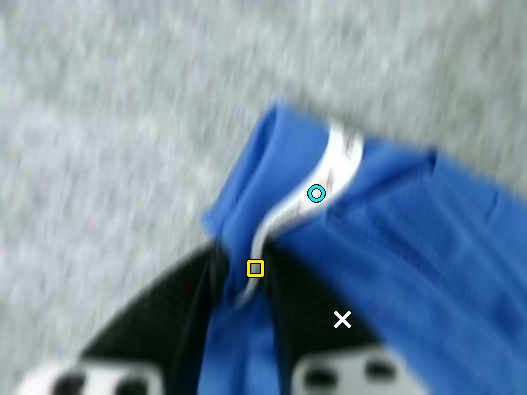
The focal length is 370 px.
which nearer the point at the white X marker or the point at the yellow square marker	The point at the white X marker.
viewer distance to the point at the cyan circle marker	12.8 centimetres.
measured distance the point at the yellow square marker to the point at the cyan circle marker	3.4 centimetres.
